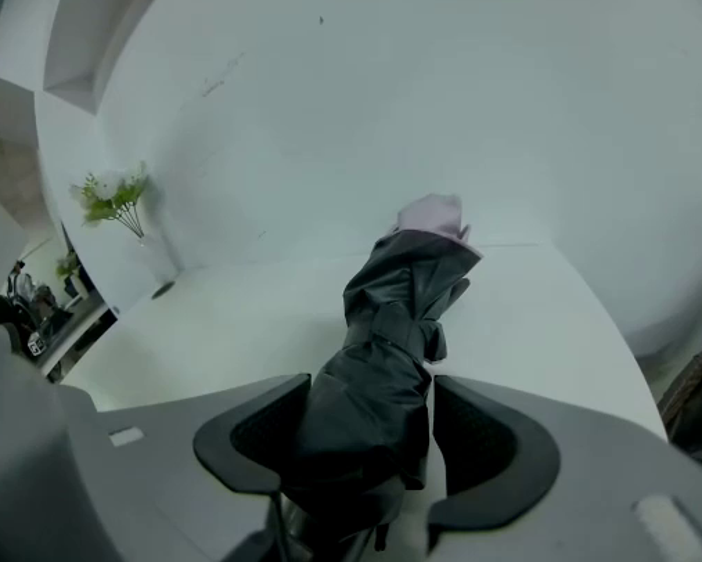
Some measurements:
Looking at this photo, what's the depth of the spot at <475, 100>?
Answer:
5.3 inches.
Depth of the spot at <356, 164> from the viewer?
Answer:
8.2 inches.
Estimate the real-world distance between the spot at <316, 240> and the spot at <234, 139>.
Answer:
7.2 inches.
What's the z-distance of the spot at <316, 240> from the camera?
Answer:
11.2 inches.
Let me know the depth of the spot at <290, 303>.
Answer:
8.9 inches.
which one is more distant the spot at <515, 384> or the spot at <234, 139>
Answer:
The spot at <234, 139>.
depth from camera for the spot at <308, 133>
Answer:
8.0 inches.
